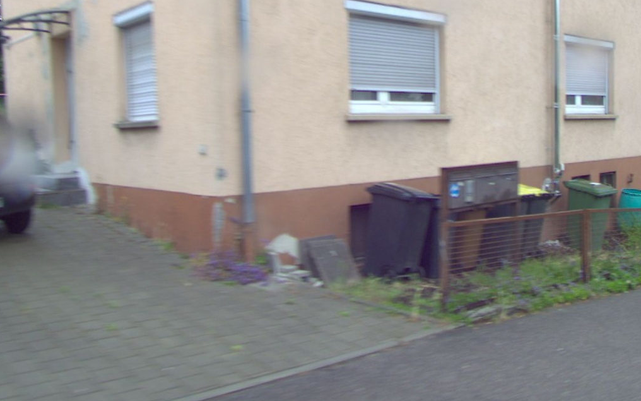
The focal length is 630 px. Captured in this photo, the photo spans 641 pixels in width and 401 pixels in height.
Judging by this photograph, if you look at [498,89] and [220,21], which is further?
[498,89]

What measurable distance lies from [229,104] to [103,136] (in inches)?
122

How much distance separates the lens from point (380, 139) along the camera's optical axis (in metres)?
7.61

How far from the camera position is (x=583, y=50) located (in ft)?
35.7

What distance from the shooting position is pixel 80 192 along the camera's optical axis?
29.7 ft

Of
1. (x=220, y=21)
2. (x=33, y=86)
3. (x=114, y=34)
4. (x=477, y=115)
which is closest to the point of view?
(x=220, y=21)

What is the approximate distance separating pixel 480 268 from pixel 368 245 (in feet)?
4.48

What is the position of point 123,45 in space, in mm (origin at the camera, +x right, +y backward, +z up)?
(-2523, -7980, 1910)

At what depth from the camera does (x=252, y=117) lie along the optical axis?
6.41 m

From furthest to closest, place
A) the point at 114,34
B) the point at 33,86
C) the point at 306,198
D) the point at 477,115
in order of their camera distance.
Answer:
the point at 33,86 > the point at 477,115 > the point at 114,34 > the point at 306,198

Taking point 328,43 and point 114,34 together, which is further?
point 114,34

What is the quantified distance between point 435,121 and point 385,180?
139 centimetres

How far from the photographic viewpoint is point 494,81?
904 centimetres

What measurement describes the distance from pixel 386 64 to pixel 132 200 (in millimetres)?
3582

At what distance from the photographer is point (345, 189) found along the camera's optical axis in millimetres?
7246

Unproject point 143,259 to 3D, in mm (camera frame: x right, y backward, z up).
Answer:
(-1831, -6541, -585)

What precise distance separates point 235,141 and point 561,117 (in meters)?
6.34

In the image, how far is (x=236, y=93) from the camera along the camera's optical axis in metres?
6.27

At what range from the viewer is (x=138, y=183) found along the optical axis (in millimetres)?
7744

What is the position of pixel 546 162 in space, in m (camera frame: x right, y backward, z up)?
(3.65, -10.04, 0.59)

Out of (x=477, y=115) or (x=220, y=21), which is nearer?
(x=220, y=21)

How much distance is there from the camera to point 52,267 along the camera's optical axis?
6.13 metres

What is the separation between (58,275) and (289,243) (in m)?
2.30
